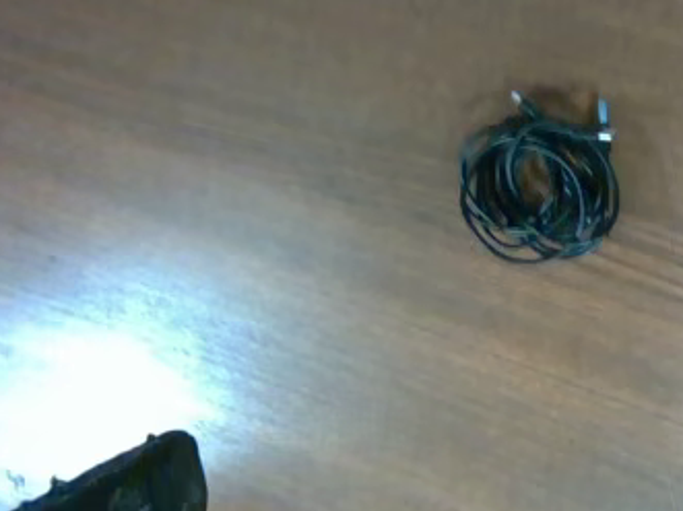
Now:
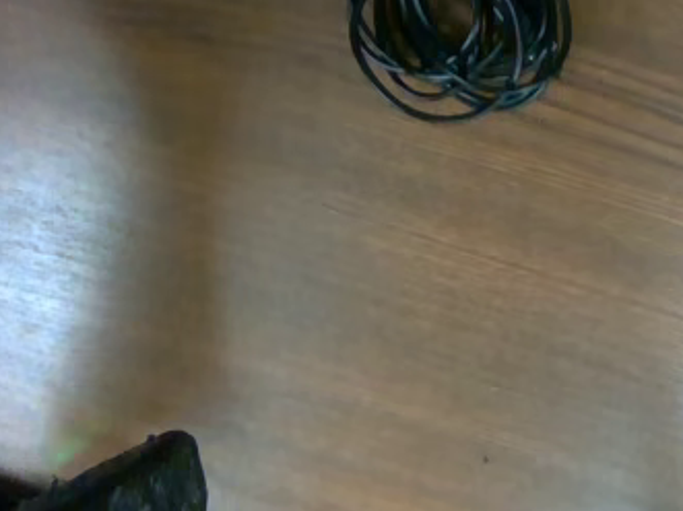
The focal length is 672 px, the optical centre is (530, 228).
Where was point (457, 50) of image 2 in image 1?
[536, 213]
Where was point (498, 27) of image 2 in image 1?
[566, 199]
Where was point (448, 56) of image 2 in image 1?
[529, 217]
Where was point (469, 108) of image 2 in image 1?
[540, 255]
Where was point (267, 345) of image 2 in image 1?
[358, 443]
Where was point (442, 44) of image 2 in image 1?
[525, 209]
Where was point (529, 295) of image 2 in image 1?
[578, 408]
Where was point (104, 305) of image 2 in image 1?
[230, 403]
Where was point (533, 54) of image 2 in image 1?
[591, 219]
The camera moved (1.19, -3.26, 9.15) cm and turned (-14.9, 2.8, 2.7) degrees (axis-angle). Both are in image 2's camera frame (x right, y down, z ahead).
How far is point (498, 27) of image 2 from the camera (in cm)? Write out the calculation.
In image 1: (566, 199)
Lens distortion: small
Corrected for the turn = (566, 199) rotated by (14.9, -2.8, -2.7) degrees = (528, 17)
Shift in x = 528 − 498 = 30 px
Pixels from centre = 528 − 530 = -2 px
Depth = (focal length × move right − pixels from centre × move ahead) ÷ shift = (672 × 1.19 − (-2) × 9.15) ÷ 30 = (799.68 − (-18.3)) ÷ 30 = 817.98 ÷ 30 = 27.3 cm
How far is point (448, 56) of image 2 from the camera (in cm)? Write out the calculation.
In image 1: (529, 217)
Lens distortion: small
Corrected for the turn = (529, 217) rotated by (14.9, -2.8, -2.7) degrees = (490, 38)
Shift in x = 490 − 448 = 42 px
Pixels from centre = 490 − 530 = -40 px
Depth = (focal length × move right − pixels from centre × move ahead) ÷ shift = (672 × 1.19 − (-40) × 9.15) ÷ 42 = (799.68 − (-366)) ÷ 42 = 1165.68 ÷ 42 = 27.8 cm
